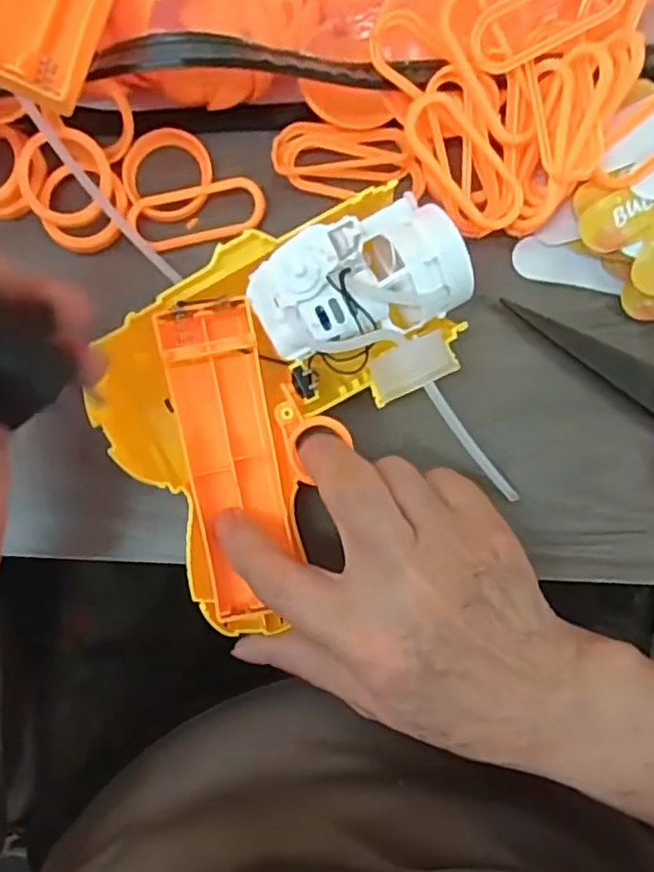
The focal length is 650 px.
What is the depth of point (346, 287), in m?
0.210
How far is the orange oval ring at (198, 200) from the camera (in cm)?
25.6
